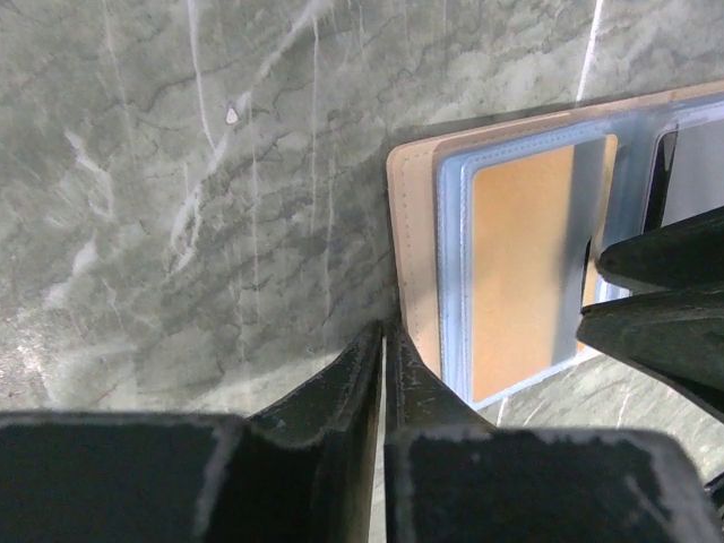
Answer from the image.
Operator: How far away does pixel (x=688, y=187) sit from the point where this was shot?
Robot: 158 mm
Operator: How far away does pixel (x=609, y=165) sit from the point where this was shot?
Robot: 147 mm
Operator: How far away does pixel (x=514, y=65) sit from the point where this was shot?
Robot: 128 mm
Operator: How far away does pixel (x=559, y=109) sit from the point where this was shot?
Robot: 140 mm
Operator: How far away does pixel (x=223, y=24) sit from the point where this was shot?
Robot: 103 mm
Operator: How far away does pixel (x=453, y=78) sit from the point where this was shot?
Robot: 124 mm
